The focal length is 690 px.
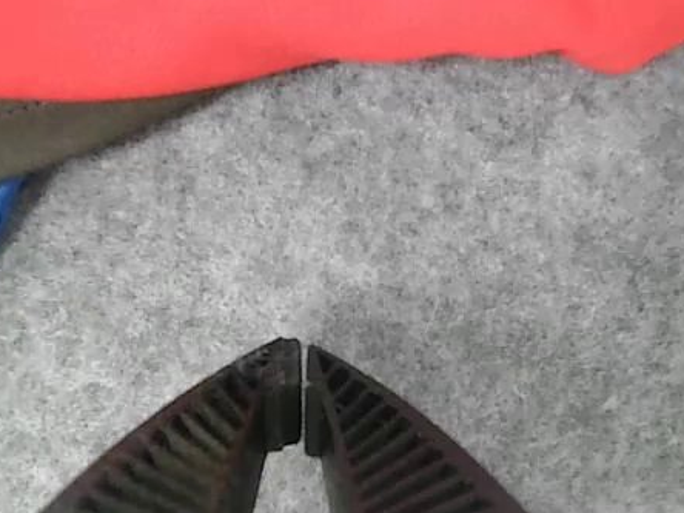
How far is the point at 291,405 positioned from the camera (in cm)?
11.7

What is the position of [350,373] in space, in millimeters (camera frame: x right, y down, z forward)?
(1, 20, 118)

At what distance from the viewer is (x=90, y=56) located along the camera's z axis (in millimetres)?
131

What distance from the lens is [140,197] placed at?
14.2 centimetres

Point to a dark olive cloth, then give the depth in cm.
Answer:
(11, 137), 13.3 cm

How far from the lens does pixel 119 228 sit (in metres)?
0.142

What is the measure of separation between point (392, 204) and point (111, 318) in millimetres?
61

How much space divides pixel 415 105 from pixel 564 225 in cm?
3.9

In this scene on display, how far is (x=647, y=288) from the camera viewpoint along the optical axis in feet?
0.449

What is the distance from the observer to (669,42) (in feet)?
0.443

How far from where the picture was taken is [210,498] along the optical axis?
0.290 feet

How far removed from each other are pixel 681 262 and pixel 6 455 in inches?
5.45

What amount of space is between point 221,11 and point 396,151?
0.043 m

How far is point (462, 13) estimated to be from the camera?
130mm

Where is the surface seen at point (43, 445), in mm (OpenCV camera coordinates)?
(-59, 37, 139)
